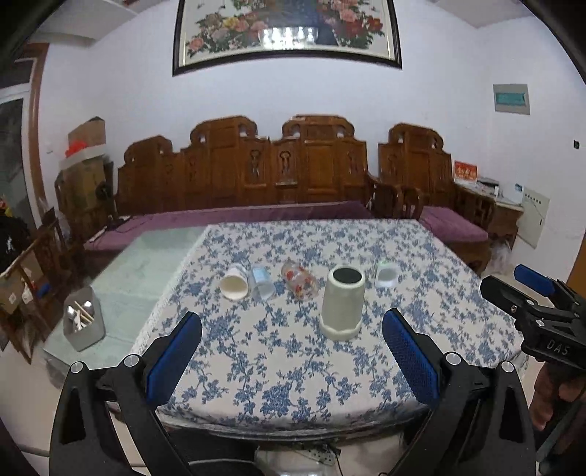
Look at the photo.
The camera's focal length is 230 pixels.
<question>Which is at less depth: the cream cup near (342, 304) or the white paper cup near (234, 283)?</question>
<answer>the cream cup</answer>
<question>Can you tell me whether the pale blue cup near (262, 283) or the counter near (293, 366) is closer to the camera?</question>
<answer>the counter</answer>
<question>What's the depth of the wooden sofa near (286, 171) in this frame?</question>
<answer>155.0 cm</answer>
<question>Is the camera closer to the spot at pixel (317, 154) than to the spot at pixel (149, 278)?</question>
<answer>no</answer>
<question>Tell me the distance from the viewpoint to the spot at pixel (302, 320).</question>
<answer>47.8 cm</answer>
